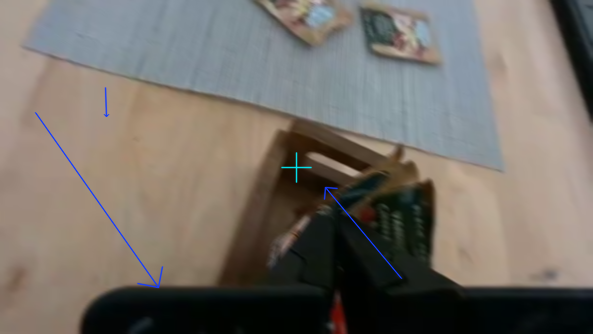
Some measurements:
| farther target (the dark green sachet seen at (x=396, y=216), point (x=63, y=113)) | point (x=63, y=113) |
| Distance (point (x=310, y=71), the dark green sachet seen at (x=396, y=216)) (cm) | 16 |
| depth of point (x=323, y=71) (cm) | 25 |
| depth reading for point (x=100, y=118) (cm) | 19 |
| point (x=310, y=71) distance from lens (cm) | 24 |
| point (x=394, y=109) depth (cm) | 26 |
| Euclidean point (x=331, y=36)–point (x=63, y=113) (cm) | 20 |
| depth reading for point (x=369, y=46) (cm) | 27 |
